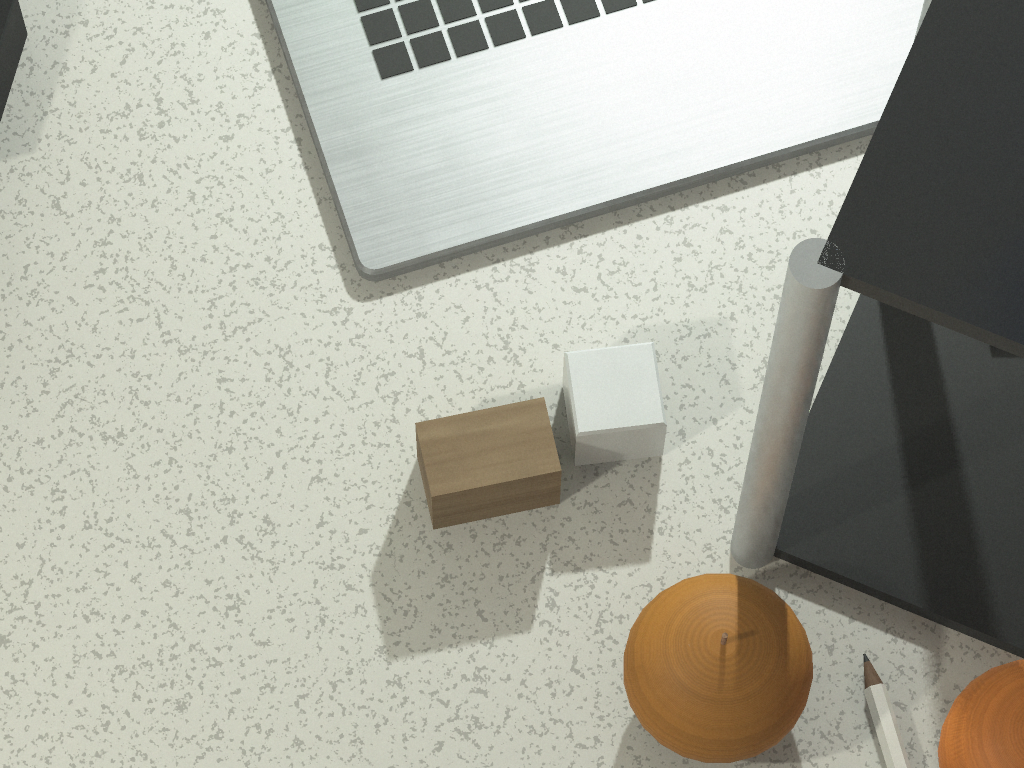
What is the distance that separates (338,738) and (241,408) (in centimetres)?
16.6

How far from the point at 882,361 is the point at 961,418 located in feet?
0.149

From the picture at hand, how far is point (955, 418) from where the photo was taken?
1549 mm

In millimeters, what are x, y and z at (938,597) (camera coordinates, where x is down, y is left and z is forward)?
(97, -193, 1517)

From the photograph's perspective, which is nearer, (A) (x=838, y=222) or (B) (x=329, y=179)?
(A) (x=838, y=222)

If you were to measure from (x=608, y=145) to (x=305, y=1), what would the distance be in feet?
0.543

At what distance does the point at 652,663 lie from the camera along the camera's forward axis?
57.01 inches

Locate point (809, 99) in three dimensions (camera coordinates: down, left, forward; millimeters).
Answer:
(-137, -143, 1608)

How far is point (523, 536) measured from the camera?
153.9 cm

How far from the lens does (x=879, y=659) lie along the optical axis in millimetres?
1518

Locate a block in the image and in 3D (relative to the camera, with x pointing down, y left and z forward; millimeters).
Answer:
(488,463), at (36, 11, 1504)

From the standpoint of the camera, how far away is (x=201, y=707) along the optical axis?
59.37 inches

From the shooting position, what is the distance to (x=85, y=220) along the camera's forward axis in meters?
1.596

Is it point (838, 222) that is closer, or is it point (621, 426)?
point (838, 222)

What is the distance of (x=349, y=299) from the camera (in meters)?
1.582

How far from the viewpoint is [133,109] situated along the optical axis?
1618mm

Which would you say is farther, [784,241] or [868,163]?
[784,241]

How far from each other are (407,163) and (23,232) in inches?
7.31
